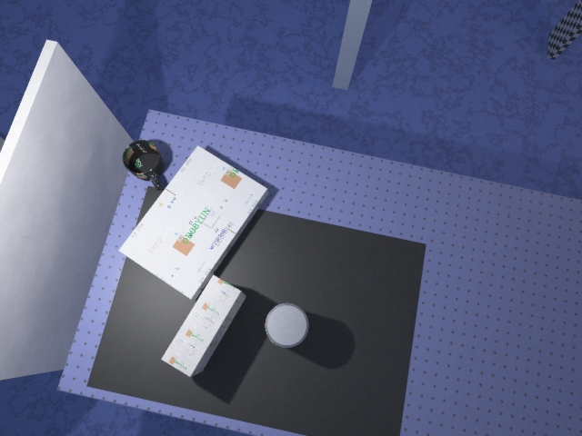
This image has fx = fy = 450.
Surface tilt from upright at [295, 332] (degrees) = 90
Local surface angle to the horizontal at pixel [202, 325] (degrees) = 0
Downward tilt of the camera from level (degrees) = 76
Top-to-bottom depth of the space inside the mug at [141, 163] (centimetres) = 5
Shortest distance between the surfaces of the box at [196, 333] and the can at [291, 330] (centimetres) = 6
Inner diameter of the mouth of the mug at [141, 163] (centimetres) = 7
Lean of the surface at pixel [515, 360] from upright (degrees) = 90
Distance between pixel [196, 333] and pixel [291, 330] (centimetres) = 16
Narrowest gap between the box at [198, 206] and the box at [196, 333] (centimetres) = 2
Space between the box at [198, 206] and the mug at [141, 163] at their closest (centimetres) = 1
